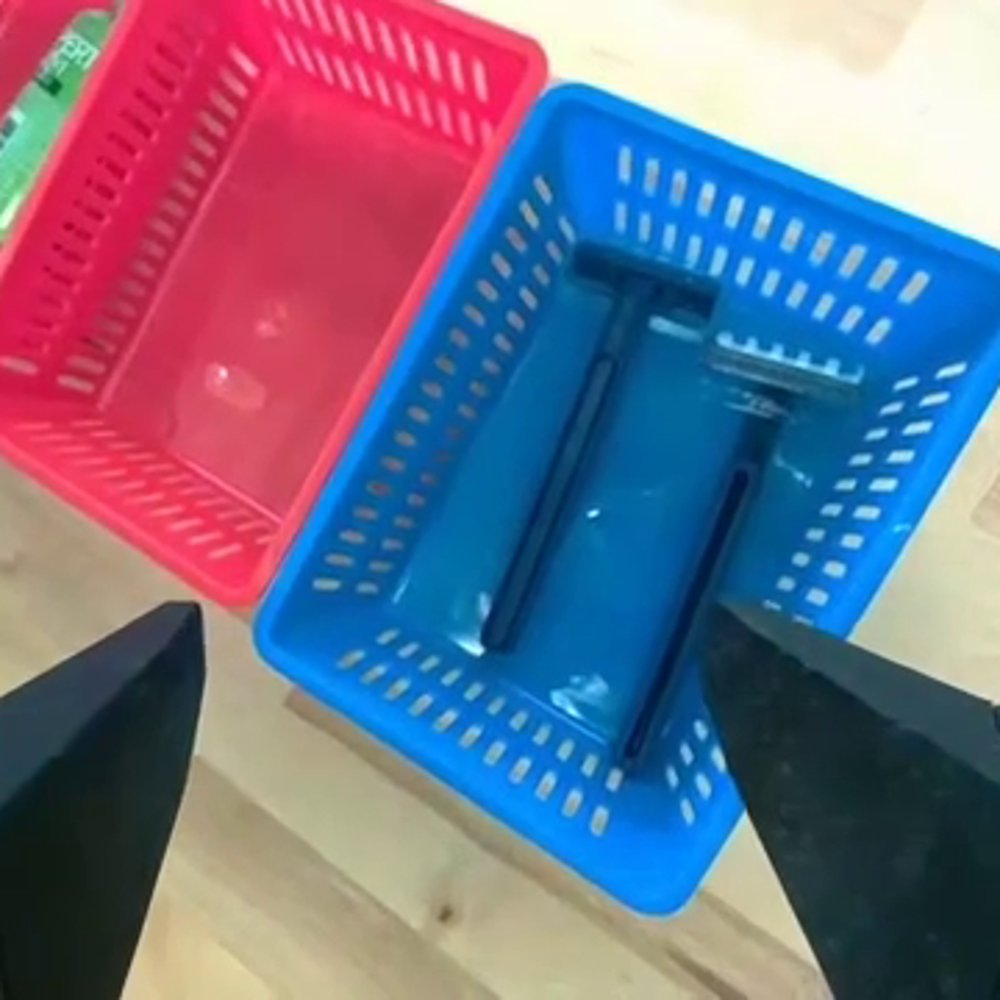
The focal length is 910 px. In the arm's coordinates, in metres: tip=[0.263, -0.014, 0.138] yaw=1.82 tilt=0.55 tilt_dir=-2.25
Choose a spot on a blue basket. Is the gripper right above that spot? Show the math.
Blue basket: pixel (948, 362)
Going straight down, the gripper lands at: (614, 603)
Error right in the picture ≈ 0.077 m
Error up in the picture ≈ 0.056 m
Picture right, in the arm's axes = (cos(yaw), sin(yaw)) = (cos(1.82), sin(1.82)) = (-0.247, 0.969)
Picture up, in the arm's axes = (-sin(yaw), cos(yaw)) = (-0.969, -0.247)
Move = error right × picture right + error up × picture up = 0.077 × (-0.247, 0.969) + 0.056 × (-0.969, -0.247) = (-0.073, 0.061) m
New position = tip + move = (0.263, -0.014) + (-0.073, 0.061) = (0.190, 0.047) m
Length of the move = √((-0.073)² + 0.061²) = 0.095 m
Lined up (within 0.02 m)? 0.095 ≥ 0.02, so no
